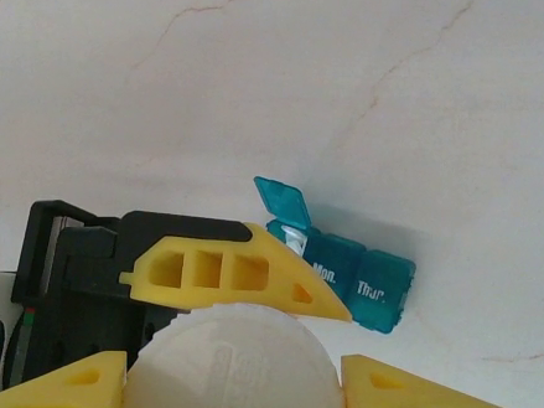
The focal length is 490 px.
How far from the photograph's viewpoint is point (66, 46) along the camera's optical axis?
392 millimetres

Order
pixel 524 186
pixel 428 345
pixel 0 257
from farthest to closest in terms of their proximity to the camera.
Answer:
1. pixel 0 257
2. pixel 428 345
3. pixel 524 186

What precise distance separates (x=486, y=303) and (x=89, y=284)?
0.206 metres

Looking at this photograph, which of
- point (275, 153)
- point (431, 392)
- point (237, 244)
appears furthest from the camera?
point (275, 153)

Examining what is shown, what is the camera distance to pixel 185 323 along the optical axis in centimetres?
8.5

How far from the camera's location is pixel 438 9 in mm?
266

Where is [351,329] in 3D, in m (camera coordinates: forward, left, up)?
(0.292, -0.046, -0.074)

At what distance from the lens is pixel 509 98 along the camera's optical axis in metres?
0.253

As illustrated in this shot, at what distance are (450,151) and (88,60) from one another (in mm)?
281

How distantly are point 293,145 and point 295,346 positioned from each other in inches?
9.05

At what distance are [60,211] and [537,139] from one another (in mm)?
222

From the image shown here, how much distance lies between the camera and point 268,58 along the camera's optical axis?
31.1 centimetres

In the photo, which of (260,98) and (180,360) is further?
(260,98)

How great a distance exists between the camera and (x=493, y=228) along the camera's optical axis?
0.845 feet

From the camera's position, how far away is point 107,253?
140mm

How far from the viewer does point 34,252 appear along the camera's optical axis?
148mm

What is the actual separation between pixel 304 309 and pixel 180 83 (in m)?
0.246

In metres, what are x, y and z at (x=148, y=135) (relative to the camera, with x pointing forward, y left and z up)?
(0.356, 0.092, 0.051)

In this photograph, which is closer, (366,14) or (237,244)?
(237,244)

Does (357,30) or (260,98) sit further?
(260,98)

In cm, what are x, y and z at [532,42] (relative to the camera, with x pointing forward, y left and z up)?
(24.8, -12.6, 7.9)

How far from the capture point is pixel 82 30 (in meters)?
0.383

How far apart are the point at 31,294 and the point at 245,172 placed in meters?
0.190
